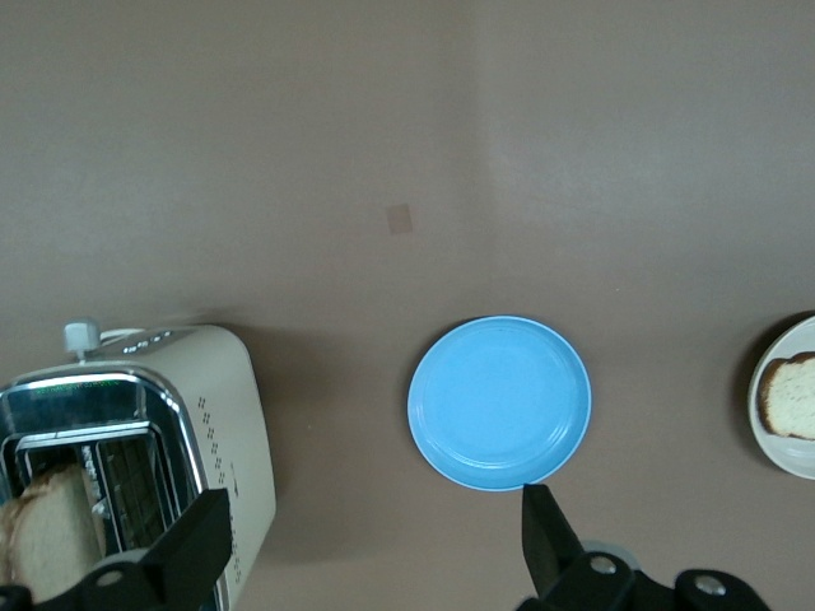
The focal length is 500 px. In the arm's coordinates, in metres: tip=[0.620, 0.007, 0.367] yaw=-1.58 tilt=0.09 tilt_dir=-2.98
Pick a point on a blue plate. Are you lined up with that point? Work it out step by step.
Blue plate: pixel (499, 397)
Going straight down, the gripper lands at: (397, 308)
Error right in the image ≈ 0.111 m
Error up in the image ≈ -0.101 m
Image right, in the arm's axes = (cos(yaw), sin(yaw)) = (cos(-1.58), sin(-1.58)) = (-0.009, -1.000)
Image up, in the arm's axes = (-sin(yaw), cos(yaw)) = (1.000, -0.009)
Move = error right × image right + error up × image up = 0.111 × (-0.009, -1.000) + (-0.101) × (1.000, -0.009) = (-0.102, -0.110) m
New position = tip + move = (0.620, 0.007) + (-0.102, -0.110) = (0.518, -0.103) m
Length of the move = √((-0.102)² + (-0.110)²) = 0.150 m
Lined up (within 0.02 m)? 0.150 ≥ 0.02, so no
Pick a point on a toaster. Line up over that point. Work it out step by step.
Toaster: pixel (157, 413)
Going straight down, the gripper lands at: (397, 308)
Error right in the image ≈ -0.174 m
Error up in the image ≈ -0.044 m
Image right, in the arm's axes = (cos(yaw), sin(yaw)) = (cos(-1.58), sin(-1.58)) = (-0.009, -1.000)
Image up, in the arm's axes = (-sin(yaw), cos(yaw)) = (1.000, -0.009)
Move = error right × image right + error up × image up = -0.174 × (-0.009, -1.000) + (-0.044) × (1.000, -0.009) = (-0.042, 0.174) m
New position = tip + move = (0.620, 0.007) + (-0.042, 0.174) = (0.578, 0.181) m
Length of the move = √((-0.042)² + 0.174²) = 0.179 m
Lined up to begin with (within 0.02 m)? 0.179 ≥ 0.02, so no
